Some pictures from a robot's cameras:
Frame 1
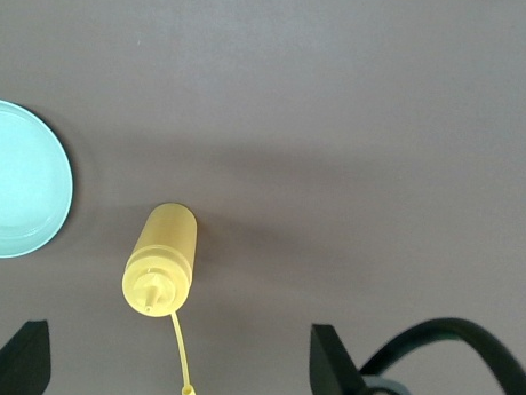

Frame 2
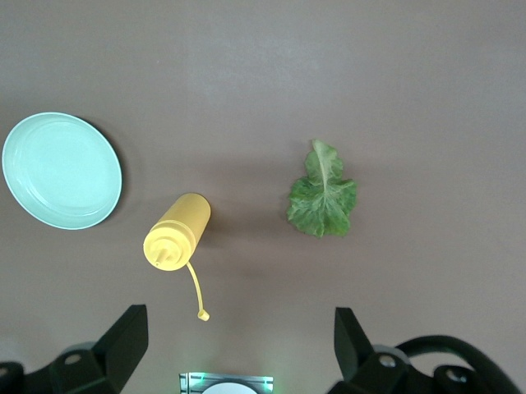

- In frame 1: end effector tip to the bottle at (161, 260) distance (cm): 25.4
